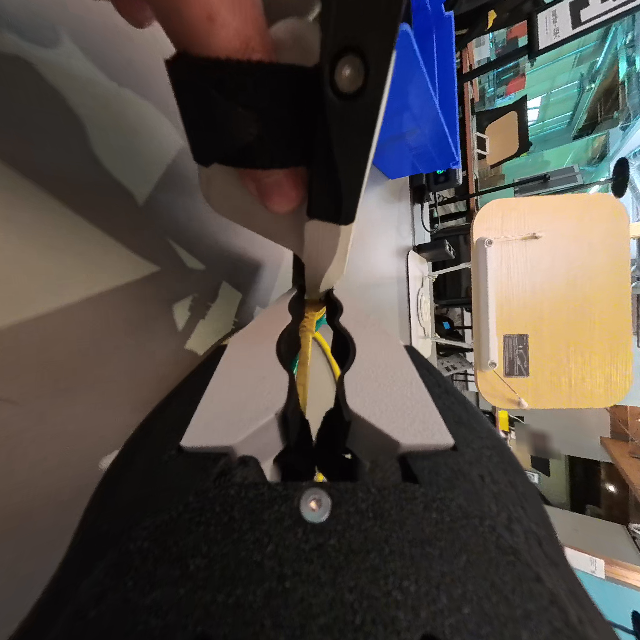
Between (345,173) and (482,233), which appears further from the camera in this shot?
(482,233)

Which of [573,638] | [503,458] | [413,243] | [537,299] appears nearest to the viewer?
[573,638]

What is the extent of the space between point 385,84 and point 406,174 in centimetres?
43.2

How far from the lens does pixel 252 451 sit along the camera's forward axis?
66mm

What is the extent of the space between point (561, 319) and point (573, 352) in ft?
0.183

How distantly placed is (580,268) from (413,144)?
1.124 feet

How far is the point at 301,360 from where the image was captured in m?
0.135

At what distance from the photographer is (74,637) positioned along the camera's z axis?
0.119 ft

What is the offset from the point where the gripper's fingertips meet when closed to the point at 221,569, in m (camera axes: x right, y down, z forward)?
(-0.015, 0.054, -0.110)

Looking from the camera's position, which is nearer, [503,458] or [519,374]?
[503,458]

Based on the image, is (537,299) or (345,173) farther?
(537,299)

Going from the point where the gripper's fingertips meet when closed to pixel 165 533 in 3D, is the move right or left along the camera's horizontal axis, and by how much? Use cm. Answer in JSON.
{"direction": "left", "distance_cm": 2.6}

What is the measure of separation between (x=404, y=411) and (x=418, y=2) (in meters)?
0.540

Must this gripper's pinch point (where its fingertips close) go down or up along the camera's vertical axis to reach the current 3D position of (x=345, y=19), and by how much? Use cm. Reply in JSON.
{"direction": "up", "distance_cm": 3.9}

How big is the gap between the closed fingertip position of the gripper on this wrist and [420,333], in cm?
47.0

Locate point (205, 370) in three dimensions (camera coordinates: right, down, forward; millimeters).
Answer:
(-36, 16, 85)

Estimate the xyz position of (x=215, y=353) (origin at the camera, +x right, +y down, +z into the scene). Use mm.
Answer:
(-35, 11, 91)

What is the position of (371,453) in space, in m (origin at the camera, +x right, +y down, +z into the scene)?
(0.013, 0.034, 0.069)

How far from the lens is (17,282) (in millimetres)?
98

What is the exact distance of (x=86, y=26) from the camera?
0.385 feet

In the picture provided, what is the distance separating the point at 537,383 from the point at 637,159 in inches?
231.68

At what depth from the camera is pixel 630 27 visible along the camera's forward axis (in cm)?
413.4

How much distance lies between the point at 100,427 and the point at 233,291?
9.8 centimetres

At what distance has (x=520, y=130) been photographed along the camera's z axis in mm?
2126

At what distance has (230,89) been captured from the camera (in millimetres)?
62

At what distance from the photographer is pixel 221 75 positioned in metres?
0.060

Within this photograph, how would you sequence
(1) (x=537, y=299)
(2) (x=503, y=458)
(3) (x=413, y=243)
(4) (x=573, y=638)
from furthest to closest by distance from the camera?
(3) (x=413, y=243) > (1) (x=537, y=299) > (2) (x=503, y=458) > (4) (x=573, y=638)
